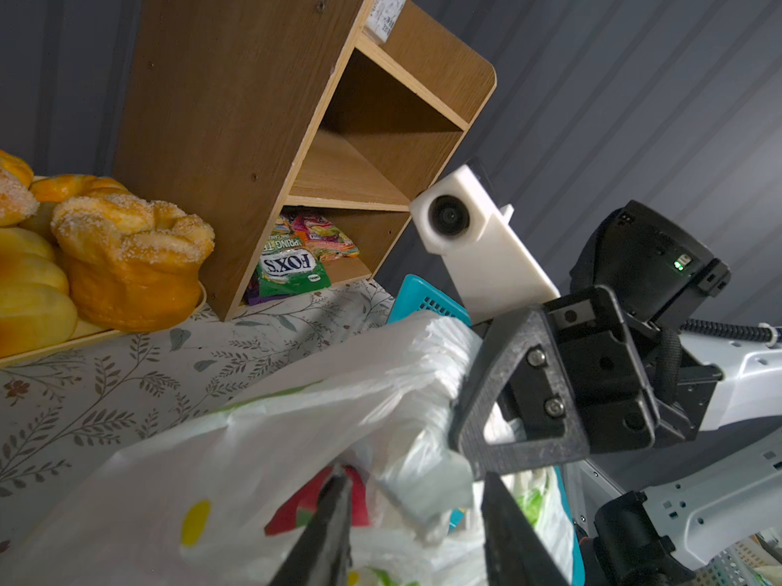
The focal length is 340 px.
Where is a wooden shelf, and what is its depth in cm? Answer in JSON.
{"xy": [225, 130], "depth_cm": 34.4}
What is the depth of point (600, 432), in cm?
14.8
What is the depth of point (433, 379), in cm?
12.2
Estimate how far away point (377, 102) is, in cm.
59.2
